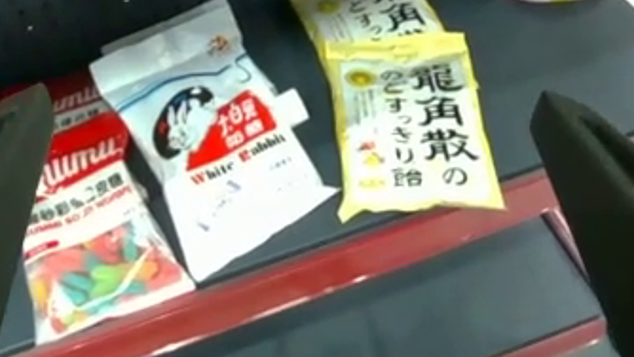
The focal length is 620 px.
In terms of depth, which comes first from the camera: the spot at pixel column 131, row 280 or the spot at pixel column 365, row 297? The spot at pixel column 131, row 280
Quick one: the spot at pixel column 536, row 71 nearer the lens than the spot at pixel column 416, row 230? No
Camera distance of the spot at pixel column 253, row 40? 634 millimeters
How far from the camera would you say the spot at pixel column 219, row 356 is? 858 millimeters
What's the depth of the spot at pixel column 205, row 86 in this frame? 542 millimeters
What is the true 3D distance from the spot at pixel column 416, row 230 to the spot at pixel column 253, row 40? 254 millimeters
